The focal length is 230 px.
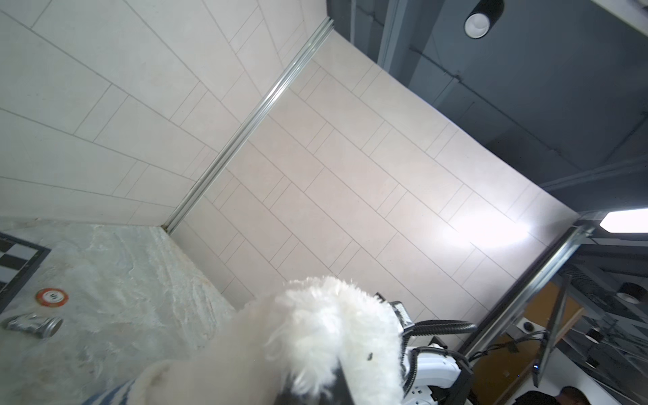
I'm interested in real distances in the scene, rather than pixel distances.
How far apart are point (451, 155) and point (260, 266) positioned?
30.10 inches

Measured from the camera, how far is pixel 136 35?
17.48 inches

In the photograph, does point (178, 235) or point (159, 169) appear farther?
point (178, 235)

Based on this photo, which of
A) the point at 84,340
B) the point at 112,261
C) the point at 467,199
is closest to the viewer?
the point at 84,340

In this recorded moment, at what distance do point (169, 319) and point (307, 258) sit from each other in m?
0.432

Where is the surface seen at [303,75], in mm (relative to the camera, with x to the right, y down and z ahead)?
(-35, -495, 856)

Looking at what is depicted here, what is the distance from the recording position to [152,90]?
0.532m

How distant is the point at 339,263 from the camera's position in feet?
2.601

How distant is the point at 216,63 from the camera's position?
606 mm

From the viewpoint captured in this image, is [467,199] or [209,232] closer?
[467,199]

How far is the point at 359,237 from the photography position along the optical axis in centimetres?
78.8

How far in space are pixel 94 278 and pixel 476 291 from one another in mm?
1031

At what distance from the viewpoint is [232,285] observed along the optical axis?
2.761ft

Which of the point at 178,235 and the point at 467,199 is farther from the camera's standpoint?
the point at 178,235

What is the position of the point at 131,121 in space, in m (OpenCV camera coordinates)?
(-0.434, -0.212, 0.542)

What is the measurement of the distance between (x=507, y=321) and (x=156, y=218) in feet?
3.879

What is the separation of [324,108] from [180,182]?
22.67 inches

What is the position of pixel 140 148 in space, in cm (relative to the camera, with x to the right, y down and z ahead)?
(-46.1, -16.8, 60.3)

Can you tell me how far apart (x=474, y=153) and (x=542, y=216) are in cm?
27.1

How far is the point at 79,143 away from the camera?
1.610 feet

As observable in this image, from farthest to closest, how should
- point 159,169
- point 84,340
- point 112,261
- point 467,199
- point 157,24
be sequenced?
1. point 467,199
2. point 159,169
3. point 112,261
4. point 157,24
5. point 84,340

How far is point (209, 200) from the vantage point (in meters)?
0.879

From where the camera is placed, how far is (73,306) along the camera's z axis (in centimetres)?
41.5
